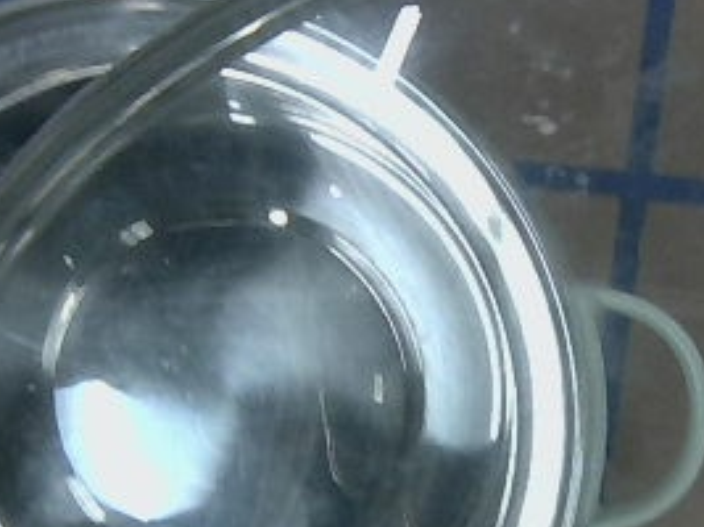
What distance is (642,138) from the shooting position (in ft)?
1.46

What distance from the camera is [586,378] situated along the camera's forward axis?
12.90 inches

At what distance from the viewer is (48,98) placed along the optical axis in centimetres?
38.2

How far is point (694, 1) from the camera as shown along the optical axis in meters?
0.42

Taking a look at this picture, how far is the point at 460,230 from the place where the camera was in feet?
1.07

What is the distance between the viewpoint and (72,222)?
20.0 cm

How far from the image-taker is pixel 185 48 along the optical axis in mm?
187
